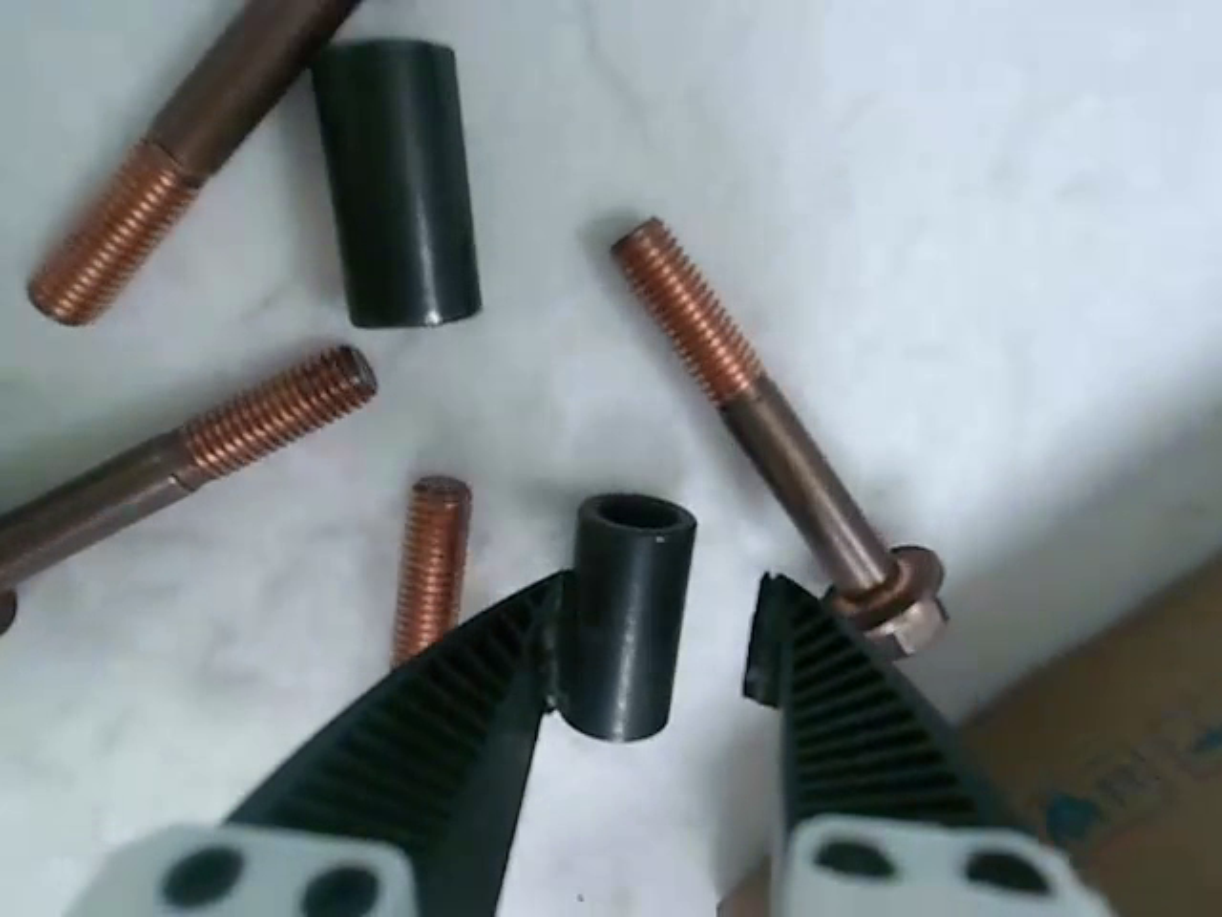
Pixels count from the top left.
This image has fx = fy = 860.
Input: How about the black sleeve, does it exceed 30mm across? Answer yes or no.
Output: No.
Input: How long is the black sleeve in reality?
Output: 37mm.
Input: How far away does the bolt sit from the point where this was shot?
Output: 122mm.
